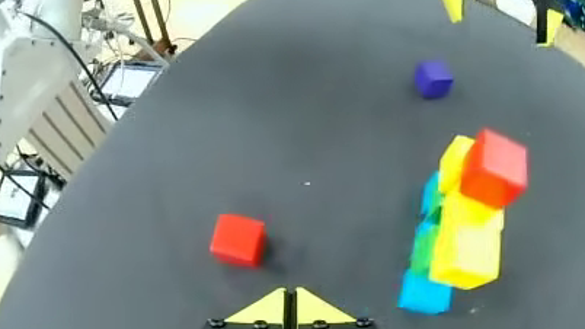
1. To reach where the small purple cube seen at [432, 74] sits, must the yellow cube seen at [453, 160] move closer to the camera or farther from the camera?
farther
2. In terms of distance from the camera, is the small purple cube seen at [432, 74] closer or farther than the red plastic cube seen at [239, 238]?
farther
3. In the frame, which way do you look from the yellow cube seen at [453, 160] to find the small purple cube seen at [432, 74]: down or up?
up
